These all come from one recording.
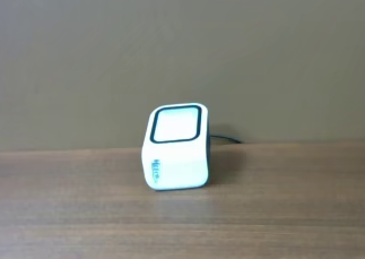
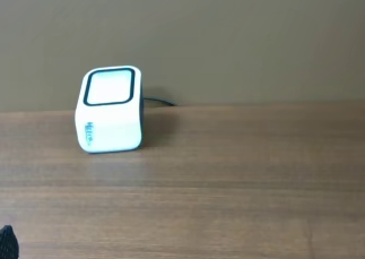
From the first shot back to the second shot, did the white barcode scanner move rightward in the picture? no
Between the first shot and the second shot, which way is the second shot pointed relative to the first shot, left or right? right
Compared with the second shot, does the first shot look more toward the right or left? left
